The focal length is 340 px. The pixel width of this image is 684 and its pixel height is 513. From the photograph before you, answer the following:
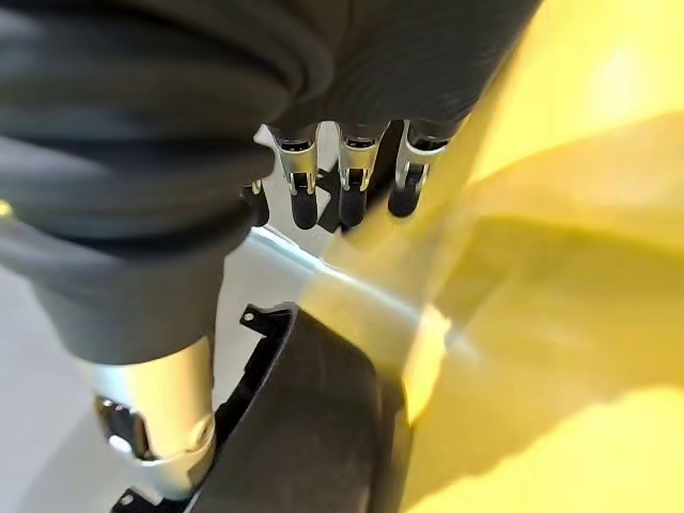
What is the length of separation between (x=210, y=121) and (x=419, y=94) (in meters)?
0.05

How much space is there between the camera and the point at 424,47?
0.07m

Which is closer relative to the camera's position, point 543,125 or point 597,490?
point 597,490

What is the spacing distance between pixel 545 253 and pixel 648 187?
3.7 cm

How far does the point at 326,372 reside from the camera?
0.536ft

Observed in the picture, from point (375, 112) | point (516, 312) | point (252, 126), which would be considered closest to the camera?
point (252, 126)

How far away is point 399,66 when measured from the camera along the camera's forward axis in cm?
7.3

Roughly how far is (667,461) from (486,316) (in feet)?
0.22

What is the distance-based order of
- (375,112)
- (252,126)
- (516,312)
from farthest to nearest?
(516,312) → (375,112) → (252,126)

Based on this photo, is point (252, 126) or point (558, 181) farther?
point (558, 181)

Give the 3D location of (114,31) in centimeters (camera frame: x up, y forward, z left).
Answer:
(2.9, 4.0, 2.5)

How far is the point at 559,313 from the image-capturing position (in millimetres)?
120

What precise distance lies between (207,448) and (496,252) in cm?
13.7

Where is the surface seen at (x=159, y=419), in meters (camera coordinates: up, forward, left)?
(-0.036, 0.084, 0.041)

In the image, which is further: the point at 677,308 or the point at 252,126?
the point at 677,308

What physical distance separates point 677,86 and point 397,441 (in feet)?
0.58

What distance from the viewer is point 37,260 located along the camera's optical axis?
0.174ft

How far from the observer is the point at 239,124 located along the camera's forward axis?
58 millimetres

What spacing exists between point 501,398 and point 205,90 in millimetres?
133

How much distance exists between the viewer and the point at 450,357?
151 mm

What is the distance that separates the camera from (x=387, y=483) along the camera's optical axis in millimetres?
153

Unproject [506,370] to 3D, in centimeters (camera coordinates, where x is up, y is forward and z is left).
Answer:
(-3.7, 12.8, -6.8)

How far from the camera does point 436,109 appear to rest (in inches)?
3.38
